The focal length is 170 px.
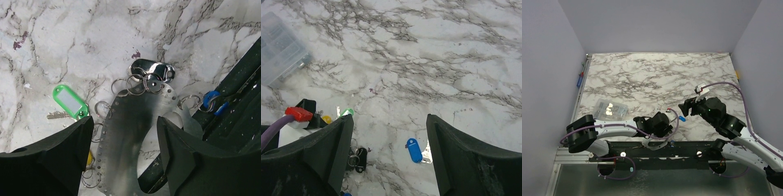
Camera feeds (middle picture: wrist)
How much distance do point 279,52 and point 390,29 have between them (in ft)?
0.96

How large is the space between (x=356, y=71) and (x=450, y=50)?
0.777 ft

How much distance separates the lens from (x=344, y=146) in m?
0.13

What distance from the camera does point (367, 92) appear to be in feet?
1.33

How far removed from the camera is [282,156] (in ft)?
0.21

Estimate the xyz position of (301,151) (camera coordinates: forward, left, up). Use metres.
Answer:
(0.075, 0.039, -0.023)

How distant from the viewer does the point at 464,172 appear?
68mm

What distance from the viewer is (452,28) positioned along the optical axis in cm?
43.5

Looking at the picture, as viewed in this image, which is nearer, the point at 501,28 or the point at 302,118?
the point at 302,118

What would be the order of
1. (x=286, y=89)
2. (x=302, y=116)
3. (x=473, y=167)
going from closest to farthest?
(x=473, y=167) < (x=302, y=116) < (x=286, y=89)

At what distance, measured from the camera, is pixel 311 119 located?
177 millimetres

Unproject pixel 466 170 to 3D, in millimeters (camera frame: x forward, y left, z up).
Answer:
(67, -30, -29)

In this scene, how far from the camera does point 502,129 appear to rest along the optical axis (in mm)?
334

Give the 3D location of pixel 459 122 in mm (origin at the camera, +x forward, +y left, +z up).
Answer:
(352, -143, -50)

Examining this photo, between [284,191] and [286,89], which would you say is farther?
[286,89]

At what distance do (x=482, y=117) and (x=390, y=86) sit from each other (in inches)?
8.28

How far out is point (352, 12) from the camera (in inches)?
19.90

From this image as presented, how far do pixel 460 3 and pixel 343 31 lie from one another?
1.106 ft

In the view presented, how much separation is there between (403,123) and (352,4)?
39.9 cm

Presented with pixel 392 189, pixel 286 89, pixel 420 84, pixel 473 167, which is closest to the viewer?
pixel 473 167

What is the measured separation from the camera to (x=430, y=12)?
0.46 metres

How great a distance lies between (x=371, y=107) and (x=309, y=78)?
0.19 metres
